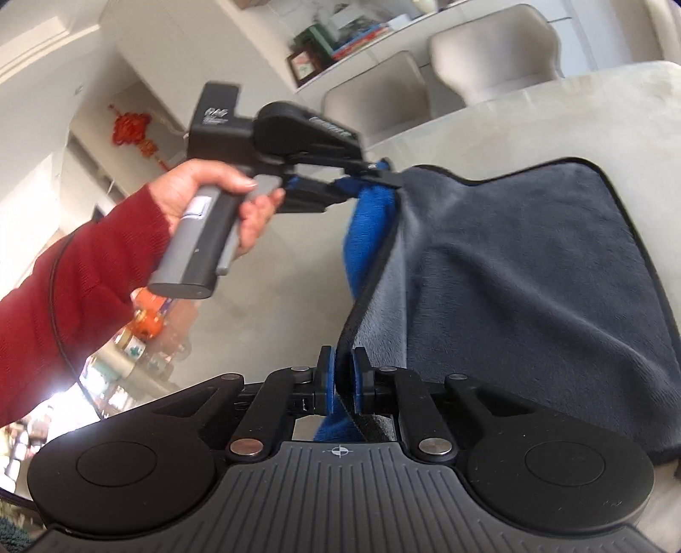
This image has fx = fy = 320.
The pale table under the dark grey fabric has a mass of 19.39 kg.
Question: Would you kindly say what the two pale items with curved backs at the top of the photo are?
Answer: Chairs

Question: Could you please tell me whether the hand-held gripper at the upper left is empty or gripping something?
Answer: Gripping something

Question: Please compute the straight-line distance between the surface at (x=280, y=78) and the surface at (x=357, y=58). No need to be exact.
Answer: 399 mm

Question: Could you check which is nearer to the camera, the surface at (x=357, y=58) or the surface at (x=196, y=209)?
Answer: The surface at (x=196, y=209)

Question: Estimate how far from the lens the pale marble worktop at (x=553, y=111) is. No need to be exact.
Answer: 377 mm

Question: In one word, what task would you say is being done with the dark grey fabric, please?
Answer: Folding

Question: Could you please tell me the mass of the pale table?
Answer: 19.39 kg

